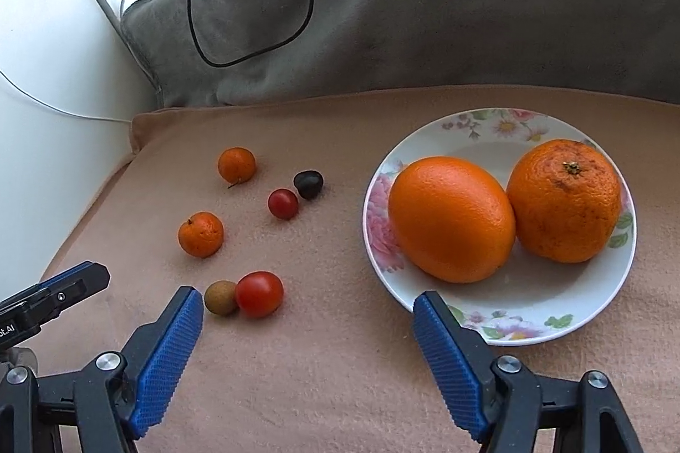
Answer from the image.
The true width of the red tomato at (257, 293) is 1.3 inches.
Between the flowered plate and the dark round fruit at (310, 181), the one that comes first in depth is the flowered plate.
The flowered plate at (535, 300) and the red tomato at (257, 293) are 6.7 inches apart.
